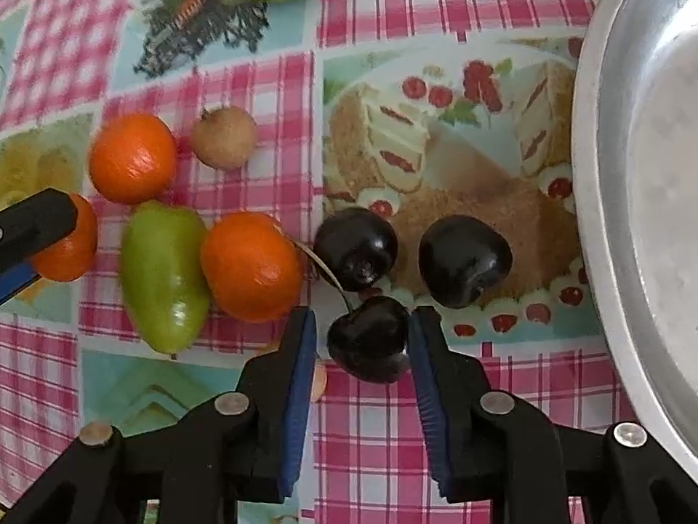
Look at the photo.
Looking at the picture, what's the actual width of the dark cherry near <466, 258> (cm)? 2.7
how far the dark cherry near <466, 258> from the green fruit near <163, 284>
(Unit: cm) 10.0
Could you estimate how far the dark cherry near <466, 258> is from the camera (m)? 0.130
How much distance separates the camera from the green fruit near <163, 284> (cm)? 14.1
